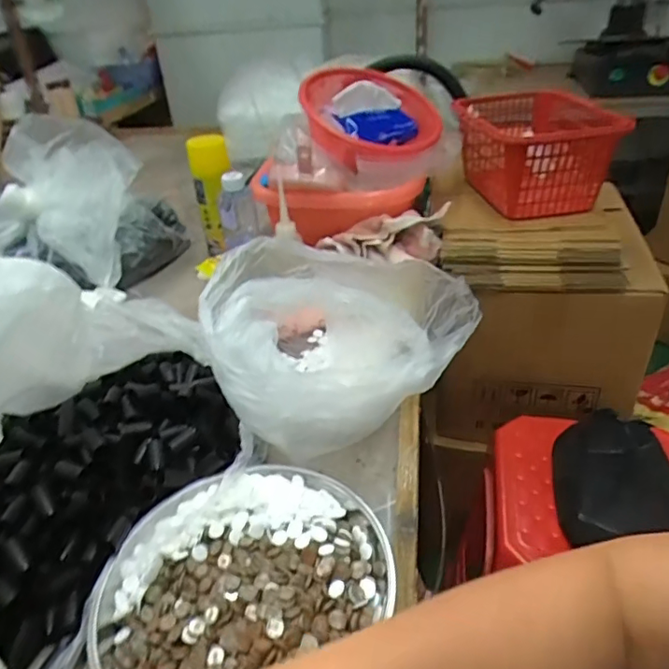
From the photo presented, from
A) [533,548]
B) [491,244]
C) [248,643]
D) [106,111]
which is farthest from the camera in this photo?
[106,111]

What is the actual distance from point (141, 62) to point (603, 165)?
1.920 m

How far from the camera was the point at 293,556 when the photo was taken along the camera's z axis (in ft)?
1.468

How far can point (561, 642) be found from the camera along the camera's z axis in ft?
0.952

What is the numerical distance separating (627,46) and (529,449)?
1.109 metres

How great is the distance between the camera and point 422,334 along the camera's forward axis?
615 millimetres

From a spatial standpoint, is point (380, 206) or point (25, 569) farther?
point (380, 206)

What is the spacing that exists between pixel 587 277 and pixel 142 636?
0.678 metres

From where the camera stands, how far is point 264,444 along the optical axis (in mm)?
540

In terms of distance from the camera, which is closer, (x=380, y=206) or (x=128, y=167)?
(x=380, y=206)

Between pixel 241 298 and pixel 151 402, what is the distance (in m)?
0.140

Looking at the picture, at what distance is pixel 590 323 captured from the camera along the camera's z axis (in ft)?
2.666

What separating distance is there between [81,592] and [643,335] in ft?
2.581

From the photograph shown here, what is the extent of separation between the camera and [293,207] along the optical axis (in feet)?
2.760

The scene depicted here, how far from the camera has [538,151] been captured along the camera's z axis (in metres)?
0.755

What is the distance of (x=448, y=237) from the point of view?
804 millimetres

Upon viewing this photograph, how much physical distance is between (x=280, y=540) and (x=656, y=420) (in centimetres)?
120.7

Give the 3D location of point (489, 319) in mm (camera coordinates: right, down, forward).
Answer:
(233, -23, 829)

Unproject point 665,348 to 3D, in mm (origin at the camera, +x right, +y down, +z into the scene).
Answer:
(981, 40, 1633)

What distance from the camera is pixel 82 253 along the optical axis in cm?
83.7

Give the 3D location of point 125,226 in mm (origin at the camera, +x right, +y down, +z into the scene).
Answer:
(-340, -176, 898)

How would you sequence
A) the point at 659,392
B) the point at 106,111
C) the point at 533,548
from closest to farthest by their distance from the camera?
the point at 533,548, the point at 659,392, the point at 106,111

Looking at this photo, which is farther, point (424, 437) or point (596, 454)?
point (424, 437)
